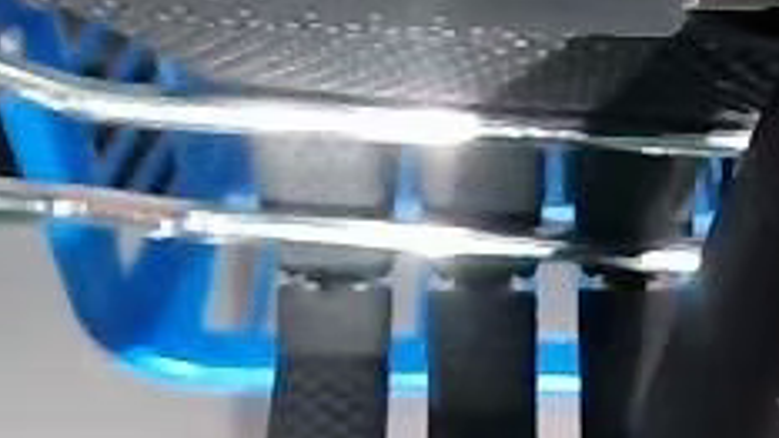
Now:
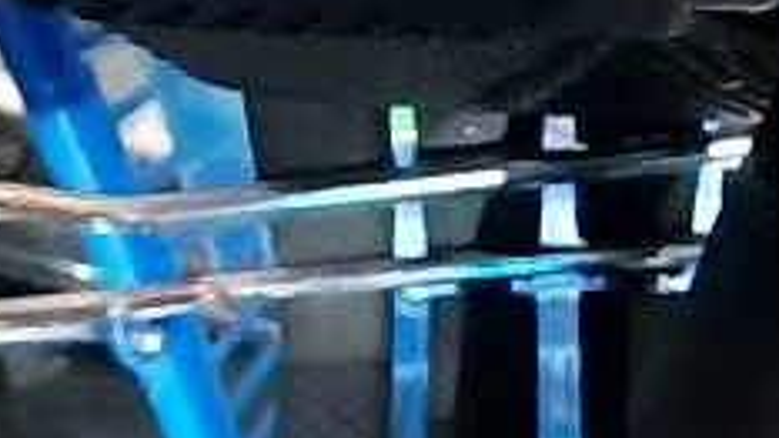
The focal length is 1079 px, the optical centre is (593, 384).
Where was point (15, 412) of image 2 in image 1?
hidden
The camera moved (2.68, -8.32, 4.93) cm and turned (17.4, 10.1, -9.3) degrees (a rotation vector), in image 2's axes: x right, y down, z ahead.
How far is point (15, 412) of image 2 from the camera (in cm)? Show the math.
Match in image 1: hidden, so can't triangulate
Estimated depth: about 62.4 cm
